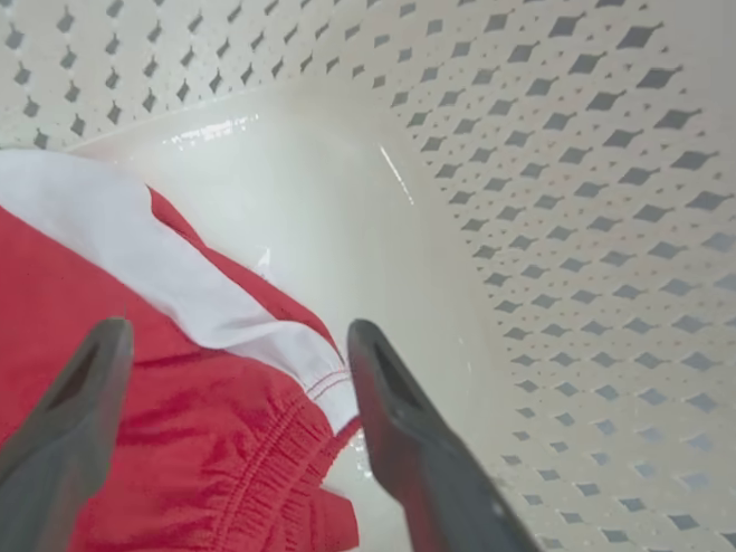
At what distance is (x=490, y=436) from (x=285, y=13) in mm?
184

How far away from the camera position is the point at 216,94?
0.20 metres

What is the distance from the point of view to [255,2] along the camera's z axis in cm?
16.2

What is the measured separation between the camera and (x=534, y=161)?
215 mm

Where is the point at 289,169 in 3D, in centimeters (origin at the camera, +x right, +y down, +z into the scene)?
(-3.2, -4.4, 22.6)

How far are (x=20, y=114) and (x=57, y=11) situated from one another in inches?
1.46

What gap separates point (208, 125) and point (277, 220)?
0.05 meters

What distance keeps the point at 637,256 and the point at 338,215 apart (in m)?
0.11

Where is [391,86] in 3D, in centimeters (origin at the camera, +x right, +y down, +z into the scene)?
(0.8, -7.2, 22.0)

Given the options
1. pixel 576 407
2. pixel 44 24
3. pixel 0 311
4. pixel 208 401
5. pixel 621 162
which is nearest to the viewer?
pixel 44 24

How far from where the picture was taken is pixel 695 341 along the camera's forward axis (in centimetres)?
20.1

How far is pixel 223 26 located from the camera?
0.16 m

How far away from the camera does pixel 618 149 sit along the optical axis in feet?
0.65

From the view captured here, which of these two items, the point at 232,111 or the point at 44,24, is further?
the point at 232,111

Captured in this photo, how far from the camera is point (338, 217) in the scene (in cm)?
23.9

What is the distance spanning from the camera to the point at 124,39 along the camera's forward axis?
5.53 inches

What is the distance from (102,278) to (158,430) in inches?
2.05

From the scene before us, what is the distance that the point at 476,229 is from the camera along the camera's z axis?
9.52 inches

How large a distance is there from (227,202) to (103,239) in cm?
5.7

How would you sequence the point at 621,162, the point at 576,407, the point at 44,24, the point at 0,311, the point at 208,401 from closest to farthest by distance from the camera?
the point at 44,24, the point at 0,311, the point at 208,401, the point at 621,162, the point at 576,407

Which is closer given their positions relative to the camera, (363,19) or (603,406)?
(363,19)

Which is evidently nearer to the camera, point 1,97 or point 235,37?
point 1,97

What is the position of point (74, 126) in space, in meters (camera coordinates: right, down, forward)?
(-0.091, -0.048, 0.159)
